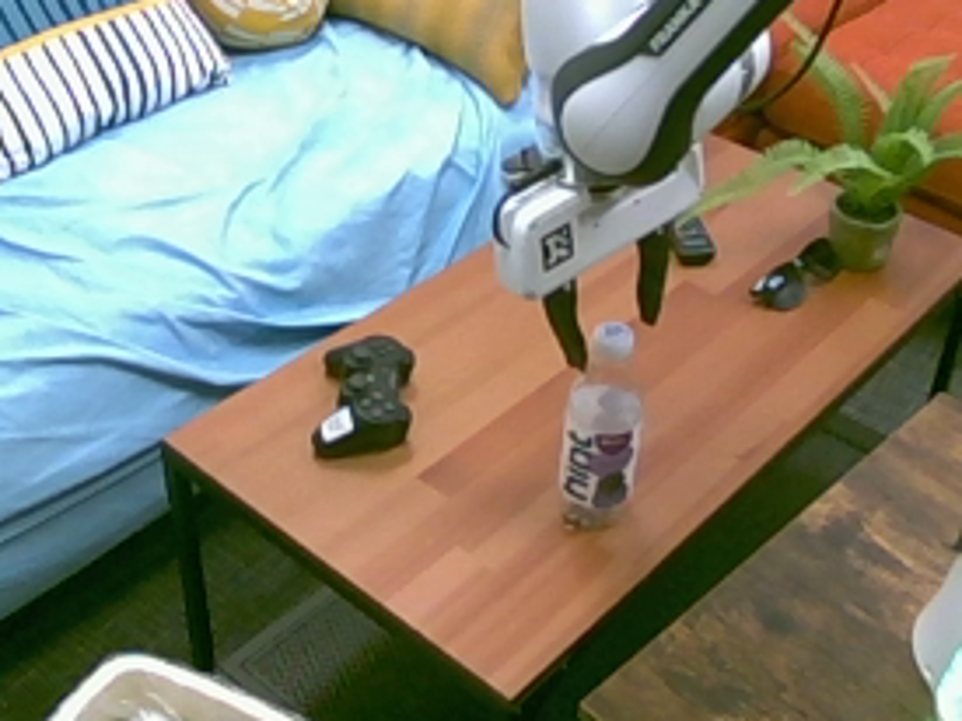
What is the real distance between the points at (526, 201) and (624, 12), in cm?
15.9
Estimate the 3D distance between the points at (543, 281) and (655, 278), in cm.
13.7
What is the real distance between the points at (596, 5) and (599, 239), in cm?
19.8
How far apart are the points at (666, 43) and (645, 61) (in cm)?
1.9
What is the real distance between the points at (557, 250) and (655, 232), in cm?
11.5
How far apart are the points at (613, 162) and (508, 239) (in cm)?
16.5
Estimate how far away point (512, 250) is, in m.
1.039
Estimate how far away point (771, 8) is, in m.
0.799
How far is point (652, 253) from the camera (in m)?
1.137
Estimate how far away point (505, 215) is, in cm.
102.7
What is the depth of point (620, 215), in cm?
108.4
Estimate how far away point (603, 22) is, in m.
0.968
